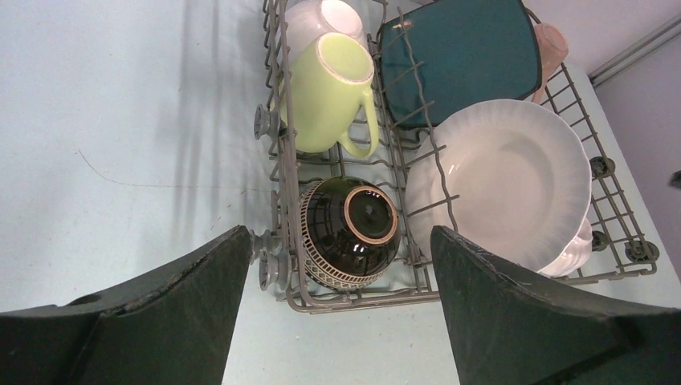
If the plate at 516,170 were picked up and set down at the dish rack at 277,245, it would have traveled across the image to the left.
Left/right direction to push the yellow-green mug at 332,67 to the plate at 516,170: right.
Toward the plate at 516,170, the yellow-green mug at 332,67 must move in the image in this vertical direction: down.
Sliding the dish rack at 277,245 over to the yellow-green mug at 332,67 would move it in the image in this vertical direction: up.
